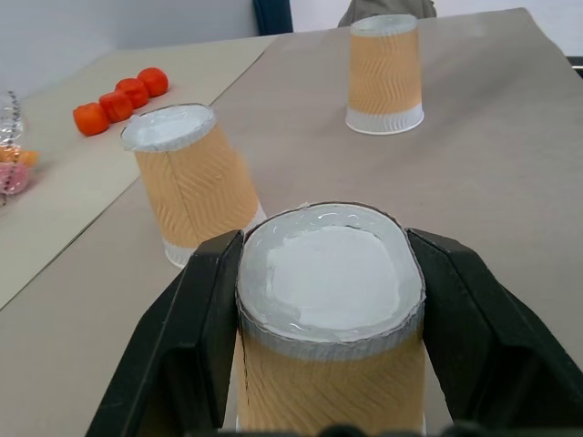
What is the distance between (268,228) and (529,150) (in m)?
0.250

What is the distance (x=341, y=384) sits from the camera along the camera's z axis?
7.7 cm

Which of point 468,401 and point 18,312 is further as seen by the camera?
point 18,312

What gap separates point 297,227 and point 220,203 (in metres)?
0.116

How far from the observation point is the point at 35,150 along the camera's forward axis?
433mm

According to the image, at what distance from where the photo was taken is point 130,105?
18.34 inches

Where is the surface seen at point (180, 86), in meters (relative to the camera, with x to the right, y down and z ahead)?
(-0.167, -0.204, 0.542)

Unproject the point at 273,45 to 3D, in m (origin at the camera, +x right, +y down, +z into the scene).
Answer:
(-0.029, -0.307, 0.623)

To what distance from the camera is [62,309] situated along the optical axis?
0.221m

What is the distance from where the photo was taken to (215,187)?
20.7 centimetres

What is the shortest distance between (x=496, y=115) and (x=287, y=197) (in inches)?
8.12

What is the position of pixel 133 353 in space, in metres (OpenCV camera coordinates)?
(-0.027, 0.023, 0.062)

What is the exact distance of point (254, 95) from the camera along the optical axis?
45.9 cm

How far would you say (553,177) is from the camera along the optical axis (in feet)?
0.772

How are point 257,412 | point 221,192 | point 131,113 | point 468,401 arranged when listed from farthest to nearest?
point 131,113 → point 221,192 → point 257,412 → point 468,401

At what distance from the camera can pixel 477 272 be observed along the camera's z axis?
0.234 ft

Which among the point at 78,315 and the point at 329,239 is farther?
the point at 78,315

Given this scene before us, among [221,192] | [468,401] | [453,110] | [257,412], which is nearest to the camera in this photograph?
[468,401]

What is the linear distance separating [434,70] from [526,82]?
100mm

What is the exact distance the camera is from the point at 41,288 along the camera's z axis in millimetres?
240

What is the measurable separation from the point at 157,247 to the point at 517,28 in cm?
54.0

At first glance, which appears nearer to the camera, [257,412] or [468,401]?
[468,401]

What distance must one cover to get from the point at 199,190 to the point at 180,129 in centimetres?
3.5
